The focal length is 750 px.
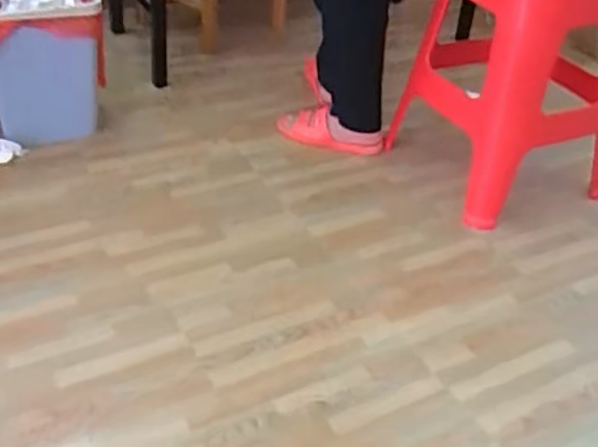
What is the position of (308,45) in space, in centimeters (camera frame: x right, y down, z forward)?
(2.6, -49.8, 204.6)

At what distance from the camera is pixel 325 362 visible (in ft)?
3.793

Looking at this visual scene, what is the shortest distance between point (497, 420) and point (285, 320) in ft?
1.150

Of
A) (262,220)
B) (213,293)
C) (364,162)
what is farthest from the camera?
(364,162)

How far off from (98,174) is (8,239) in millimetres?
243

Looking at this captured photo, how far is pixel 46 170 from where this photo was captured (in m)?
1.537

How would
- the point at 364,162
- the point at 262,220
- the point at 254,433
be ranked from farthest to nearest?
the point at 364,162, the point at 262,220, the point at 254,433

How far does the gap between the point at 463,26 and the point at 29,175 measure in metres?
1.358

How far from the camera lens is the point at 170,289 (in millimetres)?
1281

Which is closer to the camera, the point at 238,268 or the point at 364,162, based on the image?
the point at 238,268

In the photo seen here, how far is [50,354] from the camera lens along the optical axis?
113.1cm

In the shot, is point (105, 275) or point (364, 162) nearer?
point (105, 275)

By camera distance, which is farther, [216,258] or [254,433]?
[216,258]

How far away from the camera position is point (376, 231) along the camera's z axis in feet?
4.733

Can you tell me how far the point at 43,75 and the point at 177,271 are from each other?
0.519 meters

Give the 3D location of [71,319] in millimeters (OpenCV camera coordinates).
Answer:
(-361, 150, 1210)

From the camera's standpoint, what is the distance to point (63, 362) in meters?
1.118

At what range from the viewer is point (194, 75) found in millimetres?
1970

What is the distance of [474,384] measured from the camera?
1142 millimetres

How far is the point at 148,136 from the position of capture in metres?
1.682

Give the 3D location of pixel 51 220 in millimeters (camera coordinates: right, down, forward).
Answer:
(-463, -8, 1413)

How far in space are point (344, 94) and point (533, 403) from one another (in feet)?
3.393

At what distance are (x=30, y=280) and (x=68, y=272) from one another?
0.063 m
